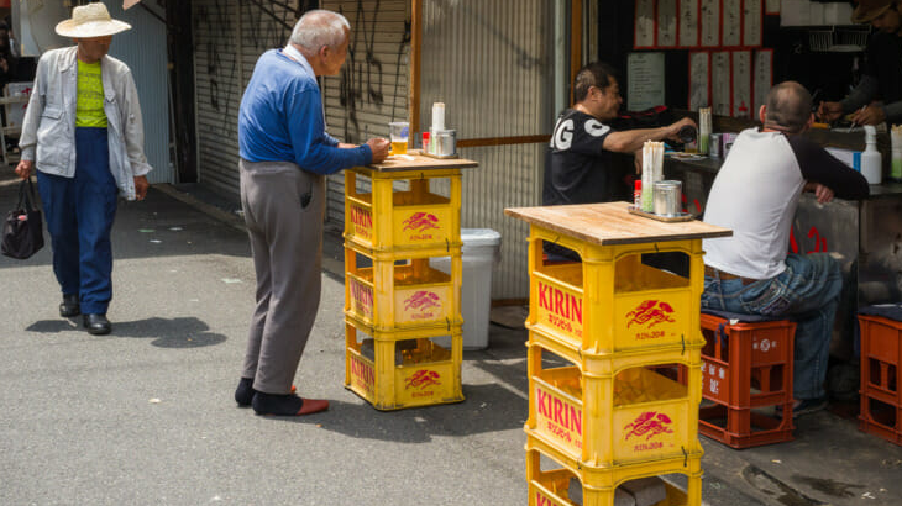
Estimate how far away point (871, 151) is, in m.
6.562
